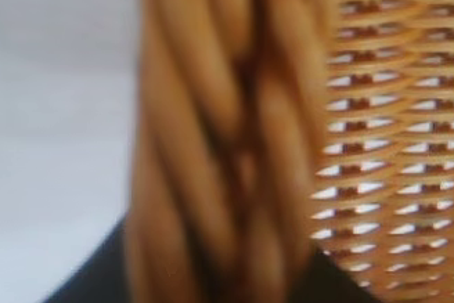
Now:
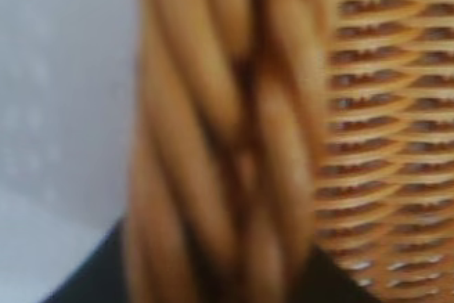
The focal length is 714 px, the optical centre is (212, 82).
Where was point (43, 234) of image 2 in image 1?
[15, 164]
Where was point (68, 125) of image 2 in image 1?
[39, 71]
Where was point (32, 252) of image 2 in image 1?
[5, 179]
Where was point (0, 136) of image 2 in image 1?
out of view
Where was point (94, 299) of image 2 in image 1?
on the gripper
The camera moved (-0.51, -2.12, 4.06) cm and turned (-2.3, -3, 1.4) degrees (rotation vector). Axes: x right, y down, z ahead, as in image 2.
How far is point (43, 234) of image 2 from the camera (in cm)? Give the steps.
Match in image 1: (15, 164)
Lens distortion: small
Corrected for the turn = (15, 164) rotated by (2.3, 3, -1.4) degrees = (57, 138)
Disparity in y = 138 - 234 = -96 px
Pixels from centre = 138 - 82 = 56 px
Depth = (focal length * move down - pixels from centre * move ahead) / disparity = (714 * (-2.12) - 56 * 4.06) / (-96) = (-1513.68 - 227.36) / (-96) = -1741.04 / (-96) = 18.1 cm
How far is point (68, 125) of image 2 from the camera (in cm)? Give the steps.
Match in image 1: (39, 71)
Lens distortion: small
Corrected for the turn = (39, 71) rotated by (2.3, 3, -1.4) degrees = (77, 46)
Disparity in y = 46 - 125 = -79 px
Pixels from centre = 46 - 82 = -36 px
Depth = (focal length * move down - pixels from centre * move ahead) / disparity = (714 * (-2.12) - (-36) * 4.06) / (-79) = (-1513.68 - (-146.16)) / (-79) = -1367.52 / (-79) = 17.3 cm
